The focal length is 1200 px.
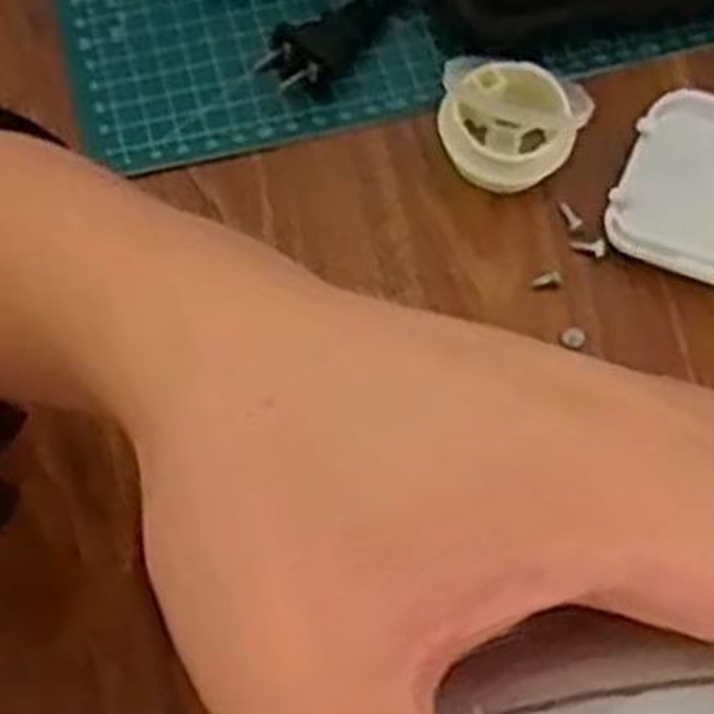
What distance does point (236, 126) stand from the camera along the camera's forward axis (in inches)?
17.07

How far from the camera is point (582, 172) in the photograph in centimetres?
42.3

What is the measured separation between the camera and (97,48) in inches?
17.57

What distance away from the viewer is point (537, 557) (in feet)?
0.508

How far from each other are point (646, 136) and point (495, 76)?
0.195ft

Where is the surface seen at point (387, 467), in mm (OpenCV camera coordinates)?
(4, 15, 162)

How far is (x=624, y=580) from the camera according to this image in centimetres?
15.5

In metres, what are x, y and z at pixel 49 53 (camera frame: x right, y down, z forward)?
(-0.116, -0.114, 0.450)

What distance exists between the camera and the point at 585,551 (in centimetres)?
15.4

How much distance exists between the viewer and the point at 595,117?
0.426 m

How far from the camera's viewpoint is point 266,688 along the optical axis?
0.151m

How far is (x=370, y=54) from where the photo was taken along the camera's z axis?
1.468ft

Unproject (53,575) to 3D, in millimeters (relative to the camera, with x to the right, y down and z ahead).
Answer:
(-94, 68, 372)

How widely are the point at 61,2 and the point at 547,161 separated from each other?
19.5 centimetres
